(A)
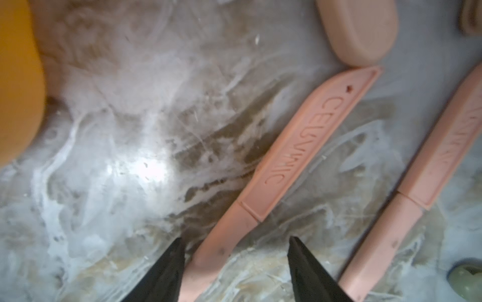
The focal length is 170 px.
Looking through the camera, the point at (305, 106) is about 7.7 centimetres away.
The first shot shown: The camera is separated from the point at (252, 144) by 8.4 centimetres.
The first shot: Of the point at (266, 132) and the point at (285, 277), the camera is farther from the point at (285, 277).
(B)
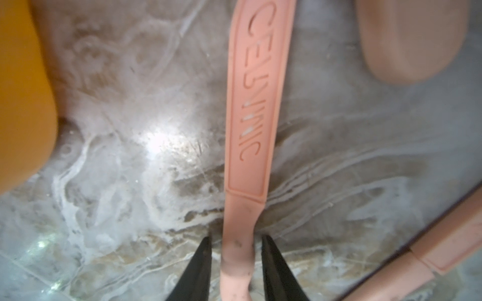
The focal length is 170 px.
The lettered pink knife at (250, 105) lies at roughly 6.1 centimetres from the camera.
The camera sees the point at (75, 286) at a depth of 12.7 centimetres.
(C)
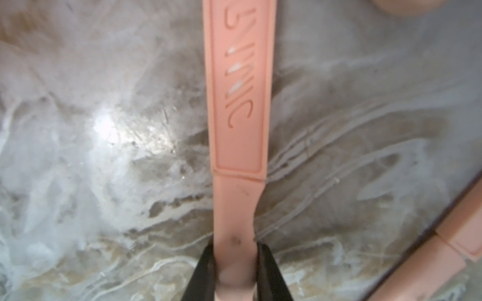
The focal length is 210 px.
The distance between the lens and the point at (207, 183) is 8.3 centimetres.
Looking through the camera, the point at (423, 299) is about 9.8 centimetres away.
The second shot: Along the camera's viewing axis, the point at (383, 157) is 7.1 centimetres out.
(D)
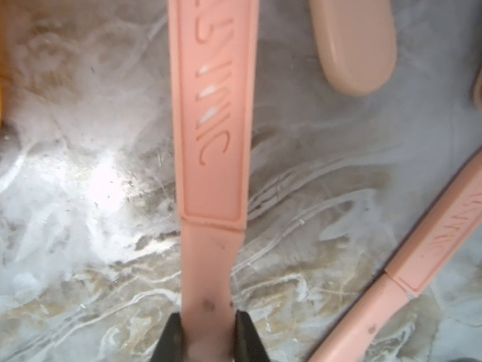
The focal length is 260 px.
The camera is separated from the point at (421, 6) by 9.8 centimetres.
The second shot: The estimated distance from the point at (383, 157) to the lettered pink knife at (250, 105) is 6.0 centimetres.
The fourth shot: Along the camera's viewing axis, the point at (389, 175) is 12.1 centimetres out.
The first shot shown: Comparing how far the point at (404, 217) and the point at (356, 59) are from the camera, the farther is the point at (404, 217).
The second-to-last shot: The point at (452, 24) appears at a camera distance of 6.2 centimetres.
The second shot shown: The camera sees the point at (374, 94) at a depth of 6.2 centimetres.
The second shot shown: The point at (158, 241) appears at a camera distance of 10.1 centimetres.
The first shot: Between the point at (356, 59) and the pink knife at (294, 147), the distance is 4.0 centimetres.
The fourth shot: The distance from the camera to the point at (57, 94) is 8.9 centimetres.
